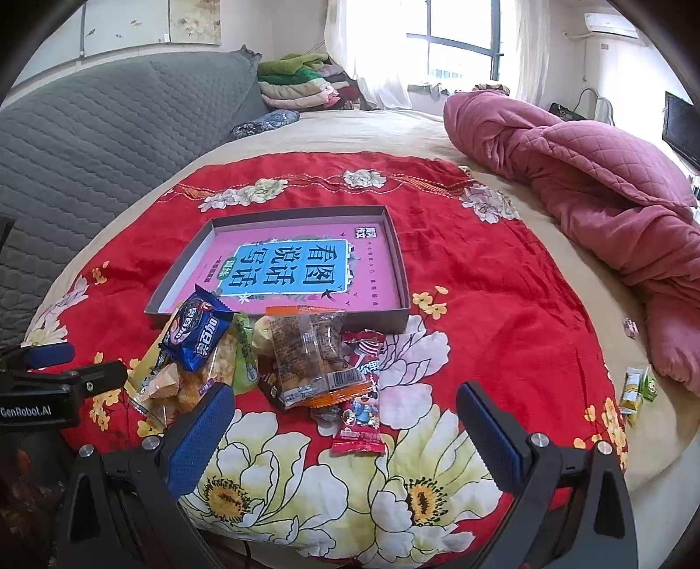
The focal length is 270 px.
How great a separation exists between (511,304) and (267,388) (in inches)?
11.51

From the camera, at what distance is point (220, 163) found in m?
0.724

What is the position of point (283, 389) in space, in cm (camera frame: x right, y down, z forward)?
(-4.8, 6.3, 19.1)

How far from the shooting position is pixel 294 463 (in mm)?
173

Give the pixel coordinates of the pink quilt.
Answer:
[590,184]

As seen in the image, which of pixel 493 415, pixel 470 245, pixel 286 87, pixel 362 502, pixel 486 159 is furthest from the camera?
pixel 286 87

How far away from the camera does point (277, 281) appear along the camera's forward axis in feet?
1.053

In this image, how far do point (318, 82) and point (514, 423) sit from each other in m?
2.093

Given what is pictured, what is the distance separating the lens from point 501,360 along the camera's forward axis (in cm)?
22.9

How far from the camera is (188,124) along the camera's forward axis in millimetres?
805

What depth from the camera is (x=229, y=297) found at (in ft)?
1.003

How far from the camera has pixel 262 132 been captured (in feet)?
3.548

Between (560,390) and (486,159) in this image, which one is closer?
(560,390)

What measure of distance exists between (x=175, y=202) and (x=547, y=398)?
782 millimetres

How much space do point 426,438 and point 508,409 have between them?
8.8 cm

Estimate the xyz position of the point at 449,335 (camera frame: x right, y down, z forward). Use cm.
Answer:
(10.0, 2.9, 25.0)

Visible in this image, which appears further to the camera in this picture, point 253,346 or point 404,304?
point 404,304

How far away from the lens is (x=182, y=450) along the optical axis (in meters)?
0.063
